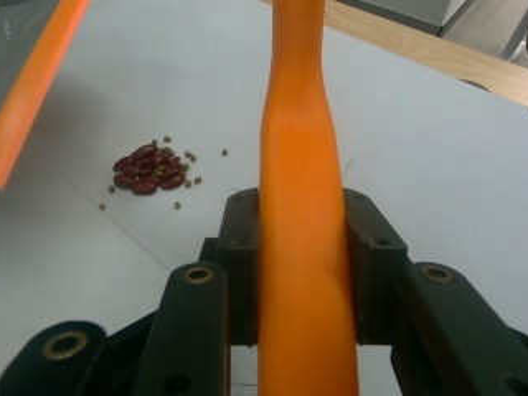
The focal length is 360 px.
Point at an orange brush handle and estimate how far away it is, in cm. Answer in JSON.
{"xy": [306, 311], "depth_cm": 7.9}
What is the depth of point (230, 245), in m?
0.079
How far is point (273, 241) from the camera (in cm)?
8.8
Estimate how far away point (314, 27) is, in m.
0.113
